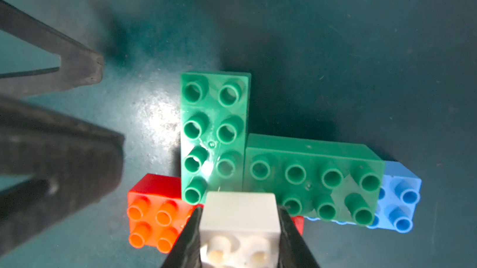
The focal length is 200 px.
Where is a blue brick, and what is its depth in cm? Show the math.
Position in the image: (399, 199)
Endpoints: (389, 229), (406, 168)
Span in pixels = √((406 - 389)² + (229 - 168)²) = 63 px
Real span ≈ 3.3 cm
Distance = focal length × real span / span in pixels = 200 × 3.3 / 63 = 10.5 cm
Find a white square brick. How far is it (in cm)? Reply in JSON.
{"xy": [240, 218], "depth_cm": 7.4}
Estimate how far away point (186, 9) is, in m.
0.13
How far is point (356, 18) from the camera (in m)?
0.12
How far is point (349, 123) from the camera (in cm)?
12.7
